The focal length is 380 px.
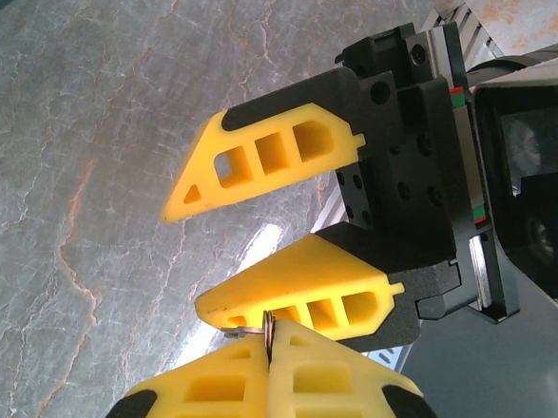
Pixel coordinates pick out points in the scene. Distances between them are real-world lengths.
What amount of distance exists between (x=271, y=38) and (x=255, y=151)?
32.3 cm

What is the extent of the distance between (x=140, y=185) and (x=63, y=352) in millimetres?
131

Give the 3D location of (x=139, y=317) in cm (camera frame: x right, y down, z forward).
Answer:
(-10.6, 8.2, 27.8)

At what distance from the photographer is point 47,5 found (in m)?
0.276

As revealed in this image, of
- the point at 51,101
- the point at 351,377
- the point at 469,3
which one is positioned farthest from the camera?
the point at 469,3

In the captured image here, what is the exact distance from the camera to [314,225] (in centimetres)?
37.6

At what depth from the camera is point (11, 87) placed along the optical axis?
0.256 metres

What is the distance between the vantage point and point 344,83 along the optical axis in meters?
0.100

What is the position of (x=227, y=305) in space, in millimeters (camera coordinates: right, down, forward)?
(-17, 31, 121)

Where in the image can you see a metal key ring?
(269, 325)

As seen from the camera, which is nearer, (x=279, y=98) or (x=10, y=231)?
(x=279, y=98)

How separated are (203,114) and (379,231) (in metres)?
0.231

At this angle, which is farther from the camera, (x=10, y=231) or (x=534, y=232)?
(x=10, y=231)

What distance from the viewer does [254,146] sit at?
10.4 centimetres

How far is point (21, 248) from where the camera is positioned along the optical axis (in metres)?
0.245

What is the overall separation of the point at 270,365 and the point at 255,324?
5.4 cm

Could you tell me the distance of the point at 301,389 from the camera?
0.221 ft

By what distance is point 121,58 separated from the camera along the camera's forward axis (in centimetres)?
30.0
